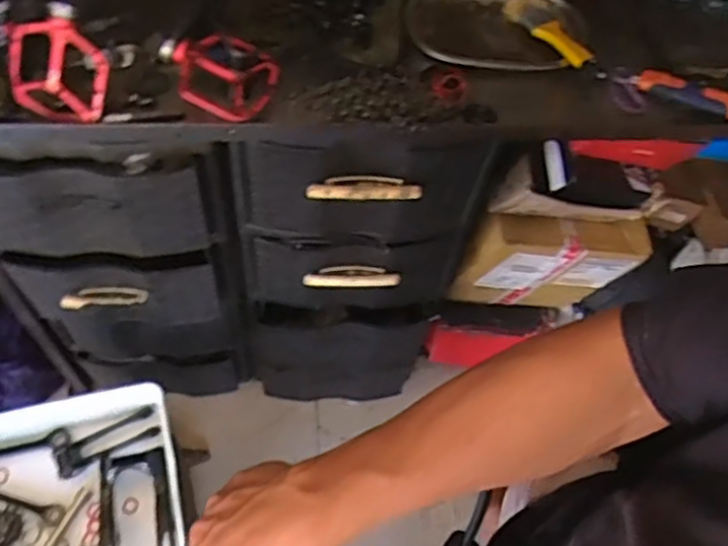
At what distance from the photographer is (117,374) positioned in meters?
1.346

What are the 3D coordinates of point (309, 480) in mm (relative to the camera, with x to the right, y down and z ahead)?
(-35, 130, 435)

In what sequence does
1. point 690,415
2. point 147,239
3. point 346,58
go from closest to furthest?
point 690,415
point 346,58
point 147,239

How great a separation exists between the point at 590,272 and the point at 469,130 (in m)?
0.550

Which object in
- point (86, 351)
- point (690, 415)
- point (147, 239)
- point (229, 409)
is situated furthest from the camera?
point (229, 409)

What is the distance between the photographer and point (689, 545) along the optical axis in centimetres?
33.7

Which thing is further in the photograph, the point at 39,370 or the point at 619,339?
the point at 39,370

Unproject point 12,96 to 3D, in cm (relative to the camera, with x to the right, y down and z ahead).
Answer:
(-38.2, -19.2, 72.5)

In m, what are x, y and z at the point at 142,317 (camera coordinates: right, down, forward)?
(-0.350, 0.069, 1.071)

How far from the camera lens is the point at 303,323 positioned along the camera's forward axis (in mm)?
1178

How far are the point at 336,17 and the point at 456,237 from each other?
360 millimetres

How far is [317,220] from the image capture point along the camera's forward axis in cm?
94.6

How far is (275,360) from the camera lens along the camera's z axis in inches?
50.98

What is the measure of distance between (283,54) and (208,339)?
2.073 feet

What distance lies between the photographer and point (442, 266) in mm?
1087

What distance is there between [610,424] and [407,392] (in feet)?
3.667

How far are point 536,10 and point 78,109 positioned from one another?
57.8 cm

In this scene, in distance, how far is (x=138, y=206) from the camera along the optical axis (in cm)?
83.0

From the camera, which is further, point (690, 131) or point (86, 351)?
point (86, 351)

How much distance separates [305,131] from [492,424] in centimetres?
45.1

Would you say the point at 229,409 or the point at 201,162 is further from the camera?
the point at 229,409

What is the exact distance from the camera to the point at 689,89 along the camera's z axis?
0.827 metres

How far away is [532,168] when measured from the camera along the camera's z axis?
40.18 inches
